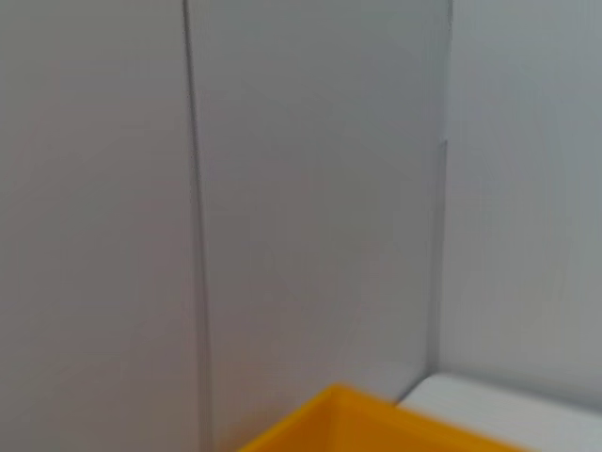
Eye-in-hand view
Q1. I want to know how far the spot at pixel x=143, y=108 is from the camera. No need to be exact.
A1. Its depth is about 12 in.

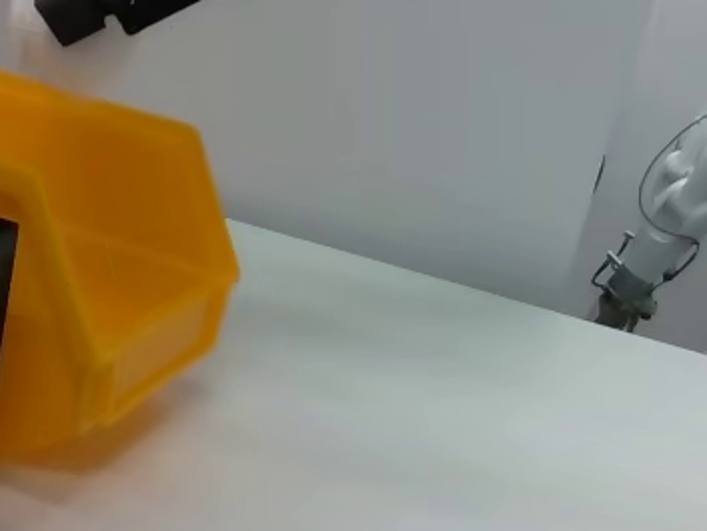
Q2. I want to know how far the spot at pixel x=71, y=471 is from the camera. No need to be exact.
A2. Its depth is about 18 in.

